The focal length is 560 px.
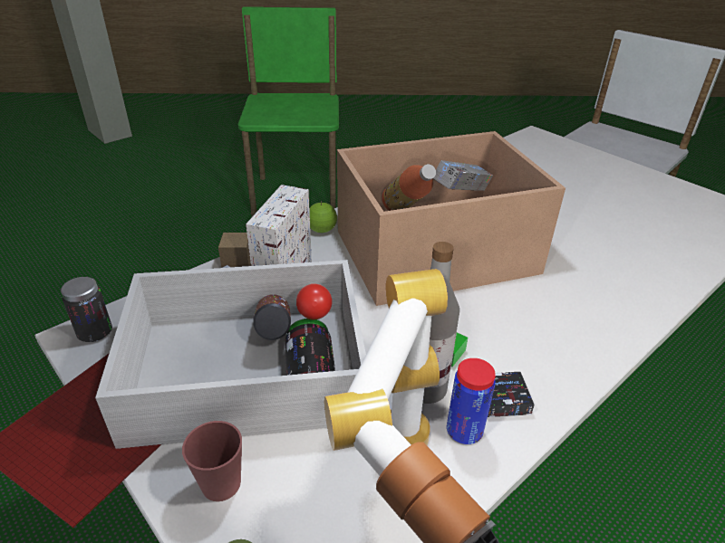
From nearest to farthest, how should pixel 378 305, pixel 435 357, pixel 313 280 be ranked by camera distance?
pixel 435 357, pixel 313 280, pixel 378 305

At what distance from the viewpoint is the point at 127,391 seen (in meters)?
0.823

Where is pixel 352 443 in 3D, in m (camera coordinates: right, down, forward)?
(-0.011, 0.189, 0.617)

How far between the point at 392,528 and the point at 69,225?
93.36 inches

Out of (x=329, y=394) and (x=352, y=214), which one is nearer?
(x=329, y=394)

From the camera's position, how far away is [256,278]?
1.081 meters

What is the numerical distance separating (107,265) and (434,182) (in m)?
1.601

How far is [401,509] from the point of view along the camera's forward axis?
1.843 ft

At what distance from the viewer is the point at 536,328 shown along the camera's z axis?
113.2cm

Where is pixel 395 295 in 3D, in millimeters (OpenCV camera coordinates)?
(42, 31, 717)

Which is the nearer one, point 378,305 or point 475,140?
point 378,305

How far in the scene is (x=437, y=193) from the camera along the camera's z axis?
1416 mm

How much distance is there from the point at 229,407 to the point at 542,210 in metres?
0.730

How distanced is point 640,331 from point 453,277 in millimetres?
385

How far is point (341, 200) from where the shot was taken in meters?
1.318

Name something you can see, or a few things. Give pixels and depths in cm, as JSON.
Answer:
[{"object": "box", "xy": [462, 176], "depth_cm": 114.7}, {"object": "cup", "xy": [213, 452], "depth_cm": 84.1}, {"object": "can", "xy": [272, 317], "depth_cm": 99.0}]

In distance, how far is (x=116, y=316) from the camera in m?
1.138

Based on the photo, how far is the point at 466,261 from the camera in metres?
1.182
